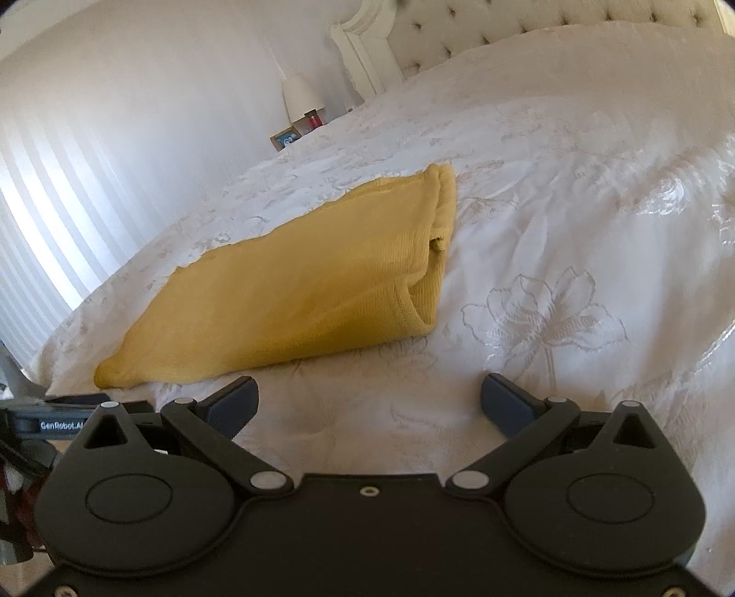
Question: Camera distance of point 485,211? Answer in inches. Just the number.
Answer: 8.9

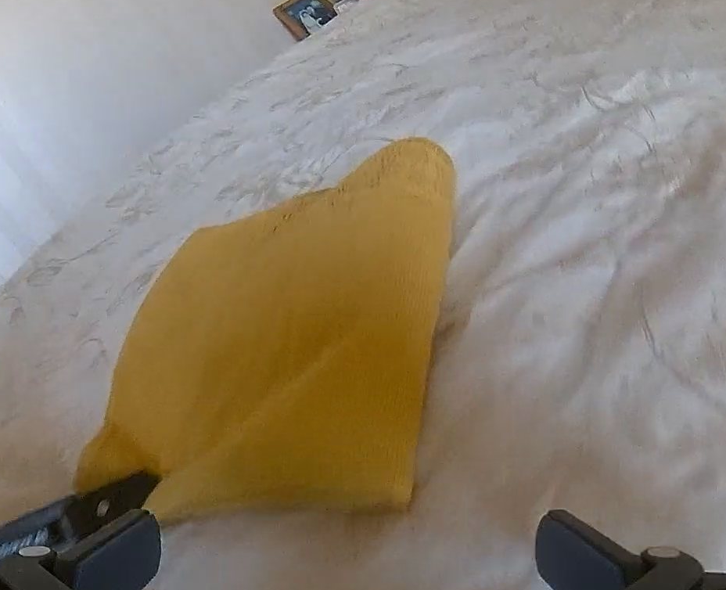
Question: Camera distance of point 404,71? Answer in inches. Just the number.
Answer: 20.8

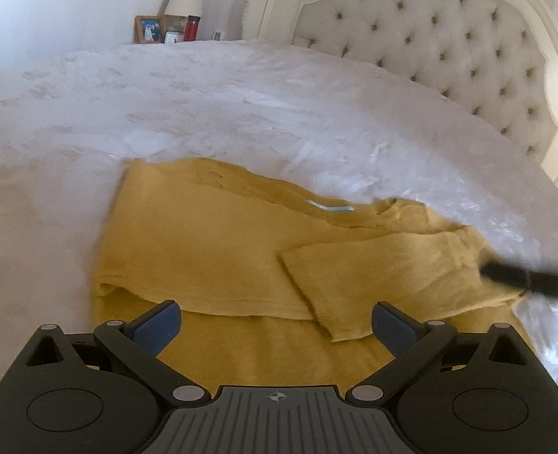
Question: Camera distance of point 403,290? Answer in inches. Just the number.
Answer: 8.7

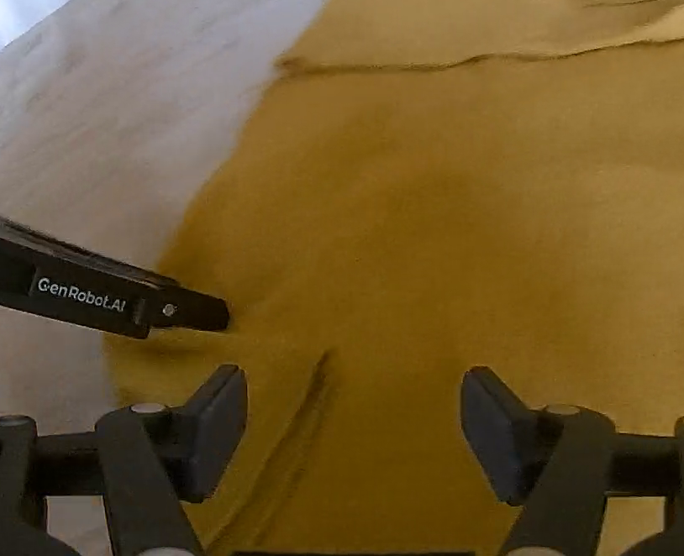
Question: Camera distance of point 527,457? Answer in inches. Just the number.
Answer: 3.8

